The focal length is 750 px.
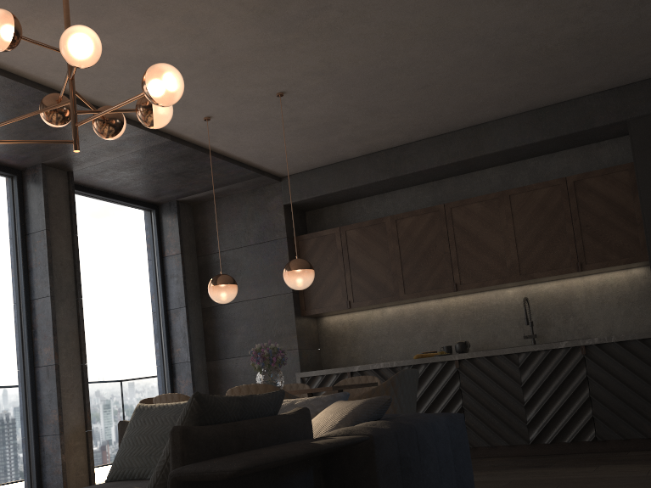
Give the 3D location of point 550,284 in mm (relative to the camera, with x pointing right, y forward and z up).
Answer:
(2116, 7185, -391)

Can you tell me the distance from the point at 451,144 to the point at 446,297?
1.51 m

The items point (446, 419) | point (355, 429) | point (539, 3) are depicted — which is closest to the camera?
point (355, 429)

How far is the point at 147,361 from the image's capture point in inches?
307

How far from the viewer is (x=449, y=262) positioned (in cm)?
729

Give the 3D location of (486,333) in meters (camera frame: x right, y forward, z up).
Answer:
(1.58, 7.39, -0.88)

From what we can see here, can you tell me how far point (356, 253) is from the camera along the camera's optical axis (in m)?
7.76

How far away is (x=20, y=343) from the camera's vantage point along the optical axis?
638cm

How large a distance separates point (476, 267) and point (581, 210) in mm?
1047

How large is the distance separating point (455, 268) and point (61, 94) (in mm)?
4269

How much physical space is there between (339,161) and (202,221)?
180 centimetres

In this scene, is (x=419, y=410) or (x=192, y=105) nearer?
(x=192, y=105)

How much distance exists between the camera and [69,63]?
11.4 ft

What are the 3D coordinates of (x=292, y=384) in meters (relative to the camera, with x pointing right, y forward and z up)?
(-0.29, 6.45, -1.23)

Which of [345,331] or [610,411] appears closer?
[610,411]

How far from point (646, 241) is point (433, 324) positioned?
2.17m

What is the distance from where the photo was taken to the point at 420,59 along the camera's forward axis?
564 cm

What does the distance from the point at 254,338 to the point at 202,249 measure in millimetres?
1228

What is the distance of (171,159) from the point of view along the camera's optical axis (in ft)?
22.8

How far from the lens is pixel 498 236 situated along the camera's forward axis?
23.3 ft

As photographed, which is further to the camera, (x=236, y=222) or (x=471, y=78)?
(x=236, y=222)

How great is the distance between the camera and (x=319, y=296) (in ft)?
25.9

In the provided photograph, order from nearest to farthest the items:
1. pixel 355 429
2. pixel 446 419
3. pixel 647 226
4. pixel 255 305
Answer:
1. pixel 355 429
2. pixel 446 419
3. pixel 647 226
4. pixel 255 305
